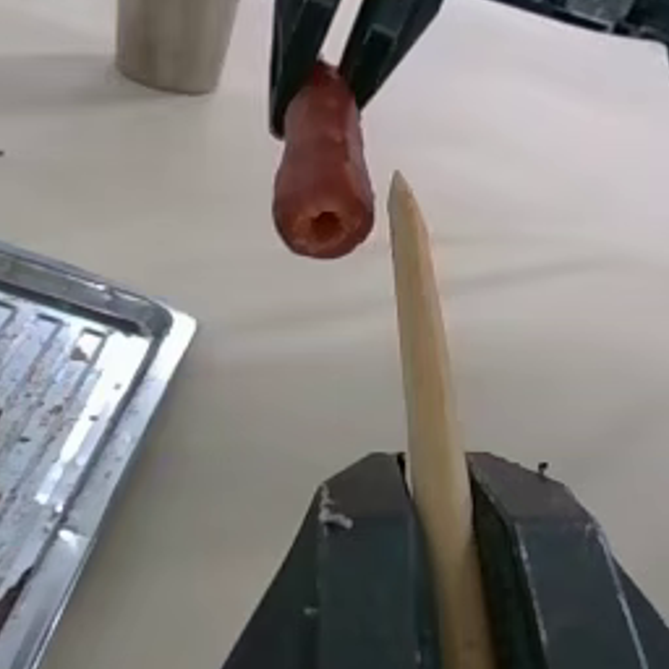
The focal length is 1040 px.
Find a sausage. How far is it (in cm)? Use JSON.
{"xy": [322, 186], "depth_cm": 18.0}
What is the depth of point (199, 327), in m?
0.302
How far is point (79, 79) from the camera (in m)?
0.441
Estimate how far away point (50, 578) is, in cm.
20.3
